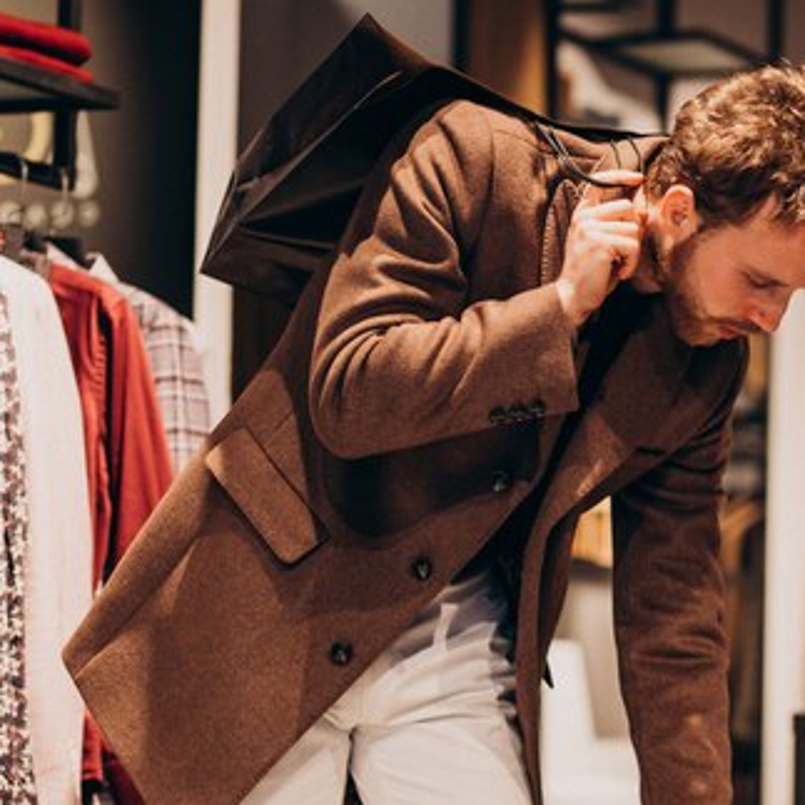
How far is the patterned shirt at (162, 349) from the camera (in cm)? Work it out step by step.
Endpoints: (93, 253), (184, 468)
True size ≈ 39.9 cm
Size in pixels = √((184 − 93)² + (468 − 253)²) = 233 px
Focal length ≈ 2120 px
Depth = focal length × true size / size in pixels = 2120 × 39.9 / 233 = 363.0 cm
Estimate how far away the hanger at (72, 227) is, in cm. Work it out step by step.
Endpoints: (74, 168), (66, 257)
True size ≈ 15.6 cm
Size in pixels = √((74 − 66)² + (257 − 168)²) = 89 px
Depth = focal length × true size / size in pixels = 2120 × 15.6 / 89 = 371.6 cm
